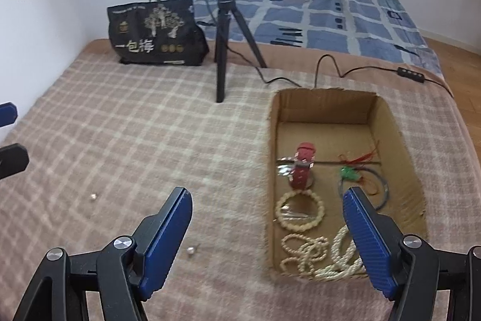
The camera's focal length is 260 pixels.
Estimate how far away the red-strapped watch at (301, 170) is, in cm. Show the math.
Actual span ≈ 5.5 cm
Edges: (299, 189), (305, 142)
Apparent span = √((305 − 299)² + (189 − 142)²) = 47 px
Depth = focal length × actual span / apparent span = 260 × 5.5 / 47 = 30.4 cm
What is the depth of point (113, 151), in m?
0.362
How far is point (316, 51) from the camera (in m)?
0.565
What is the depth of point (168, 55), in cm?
51.3
